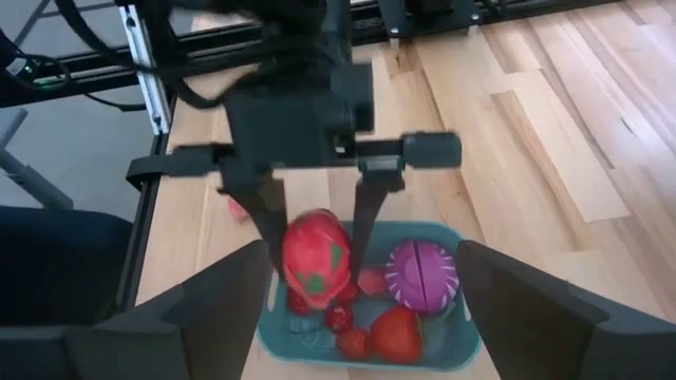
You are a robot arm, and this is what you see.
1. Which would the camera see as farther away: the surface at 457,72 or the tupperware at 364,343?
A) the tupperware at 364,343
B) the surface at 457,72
B
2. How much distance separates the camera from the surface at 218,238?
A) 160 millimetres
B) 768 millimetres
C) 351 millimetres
C
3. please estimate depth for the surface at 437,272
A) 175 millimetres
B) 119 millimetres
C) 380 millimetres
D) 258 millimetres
D
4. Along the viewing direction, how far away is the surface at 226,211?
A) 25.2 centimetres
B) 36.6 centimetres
B
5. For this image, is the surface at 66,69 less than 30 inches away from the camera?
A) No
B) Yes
B
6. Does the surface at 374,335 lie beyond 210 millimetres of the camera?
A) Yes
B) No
A
